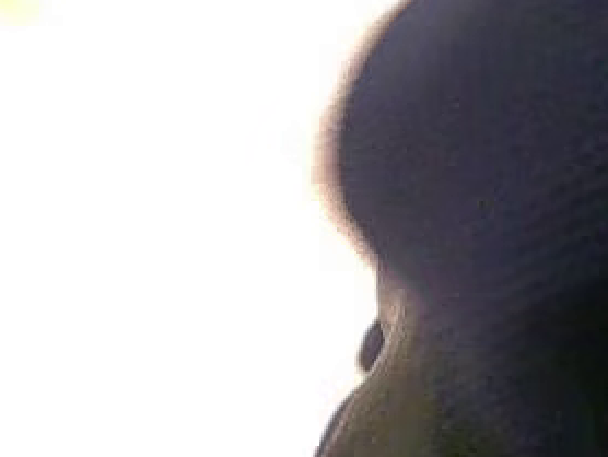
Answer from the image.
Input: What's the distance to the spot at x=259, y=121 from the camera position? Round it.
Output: 84 centimetres
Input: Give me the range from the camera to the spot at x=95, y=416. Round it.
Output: 81 centimetres
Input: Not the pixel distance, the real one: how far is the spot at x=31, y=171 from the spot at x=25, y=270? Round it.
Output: 10 centimetres
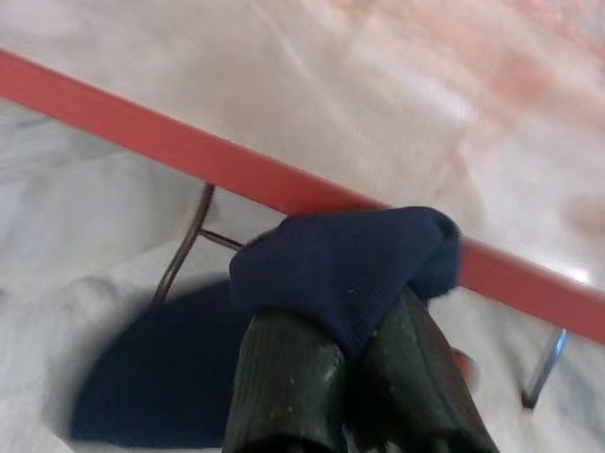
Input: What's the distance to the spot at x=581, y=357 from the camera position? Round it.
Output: 92 centimetres
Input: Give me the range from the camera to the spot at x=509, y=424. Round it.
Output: 79 centimetres
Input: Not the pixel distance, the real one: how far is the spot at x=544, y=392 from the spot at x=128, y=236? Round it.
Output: 100 centimetres
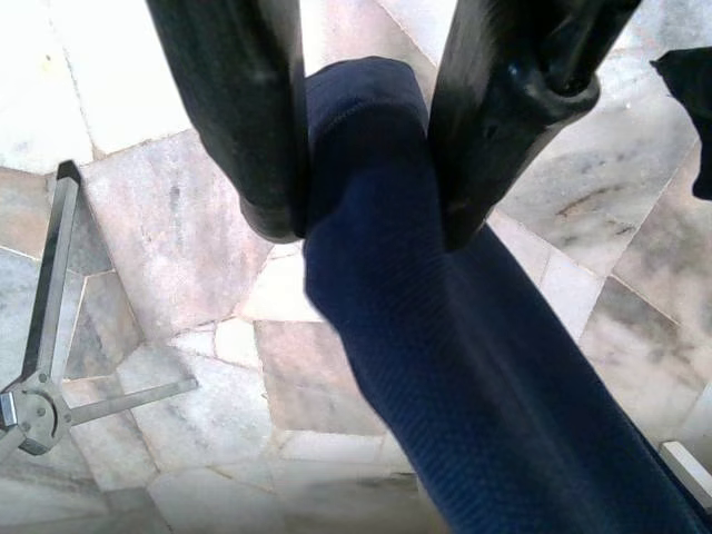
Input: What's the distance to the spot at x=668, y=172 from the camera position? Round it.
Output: 73 centimetres
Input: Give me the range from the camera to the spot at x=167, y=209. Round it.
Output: 71 centimetres
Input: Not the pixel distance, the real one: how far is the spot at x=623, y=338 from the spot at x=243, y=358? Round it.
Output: 73 centimetres
